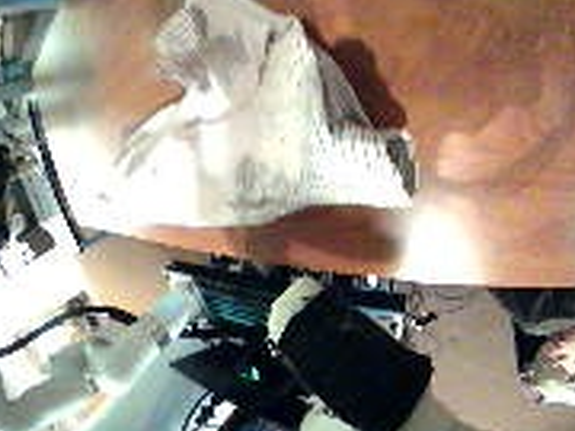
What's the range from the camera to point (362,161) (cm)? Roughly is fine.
14 centimetres
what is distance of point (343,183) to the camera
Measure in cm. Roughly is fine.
16 centimetres
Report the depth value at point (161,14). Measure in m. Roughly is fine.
0.23 metres
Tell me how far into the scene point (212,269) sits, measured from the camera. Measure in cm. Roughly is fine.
57 centimetres
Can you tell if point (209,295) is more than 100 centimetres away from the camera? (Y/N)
N
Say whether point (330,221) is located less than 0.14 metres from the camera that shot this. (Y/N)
N
